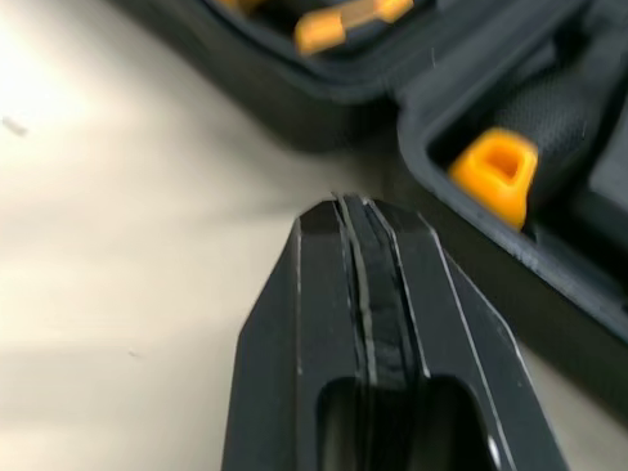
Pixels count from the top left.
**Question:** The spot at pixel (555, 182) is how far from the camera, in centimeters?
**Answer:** 11.7 centimeters.

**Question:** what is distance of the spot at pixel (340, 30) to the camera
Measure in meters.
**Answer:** 0.125 meters.

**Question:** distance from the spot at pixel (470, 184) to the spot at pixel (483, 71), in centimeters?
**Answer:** 3.1 centimeters.

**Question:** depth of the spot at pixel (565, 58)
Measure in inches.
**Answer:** 5.3 inches.

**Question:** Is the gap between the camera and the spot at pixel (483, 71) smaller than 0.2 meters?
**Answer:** Yes.

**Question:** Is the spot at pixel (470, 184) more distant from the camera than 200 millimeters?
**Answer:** No.

